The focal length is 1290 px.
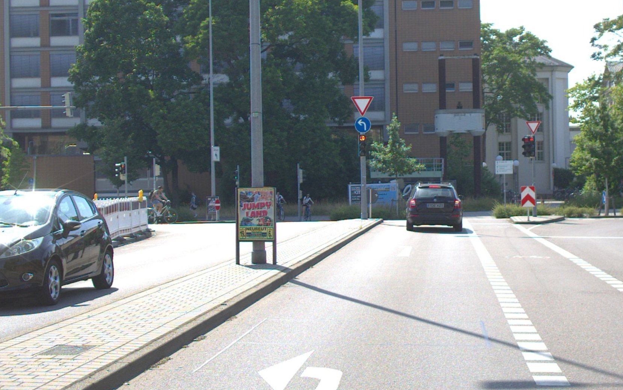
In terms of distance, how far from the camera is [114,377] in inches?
363

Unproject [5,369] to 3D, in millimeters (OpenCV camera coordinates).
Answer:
(-2243, 1267, 9460)

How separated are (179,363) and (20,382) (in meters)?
2.05

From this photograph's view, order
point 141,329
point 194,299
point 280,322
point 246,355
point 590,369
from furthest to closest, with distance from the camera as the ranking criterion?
point 194,299
point 280,322
point 141,329
point 246,355
point 590,369

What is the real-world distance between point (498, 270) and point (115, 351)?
503 inches

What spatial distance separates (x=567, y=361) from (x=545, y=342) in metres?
1.32

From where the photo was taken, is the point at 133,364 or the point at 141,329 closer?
the point at 133,364

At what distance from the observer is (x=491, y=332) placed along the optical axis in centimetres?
1308

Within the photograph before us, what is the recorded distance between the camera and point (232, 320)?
13.8 m

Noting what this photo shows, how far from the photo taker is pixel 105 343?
435 inches

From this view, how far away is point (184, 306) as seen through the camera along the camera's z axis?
1412cm

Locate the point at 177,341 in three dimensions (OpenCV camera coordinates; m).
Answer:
(-1.17, 1.27, 11.29)

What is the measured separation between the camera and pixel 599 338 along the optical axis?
1253 centimetres

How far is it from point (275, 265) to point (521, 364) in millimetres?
10419

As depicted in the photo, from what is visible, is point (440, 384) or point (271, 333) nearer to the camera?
point (440, 384)

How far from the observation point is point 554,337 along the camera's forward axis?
12630 millimetres

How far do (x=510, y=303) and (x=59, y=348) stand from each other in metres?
7.26

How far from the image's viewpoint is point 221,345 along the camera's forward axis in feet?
39.1

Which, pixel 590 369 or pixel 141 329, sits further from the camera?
pixel 141 329

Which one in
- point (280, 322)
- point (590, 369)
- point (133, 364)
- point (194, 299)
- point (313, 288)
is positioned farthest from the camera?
point (313, 288)

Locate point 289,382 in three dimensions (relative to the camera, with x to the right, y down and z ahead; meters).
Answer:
(-0.17, 1.41, 9.76)

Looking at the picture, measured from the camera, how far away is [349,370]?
33.9 feet

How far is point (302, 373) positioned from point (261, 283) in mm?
7428
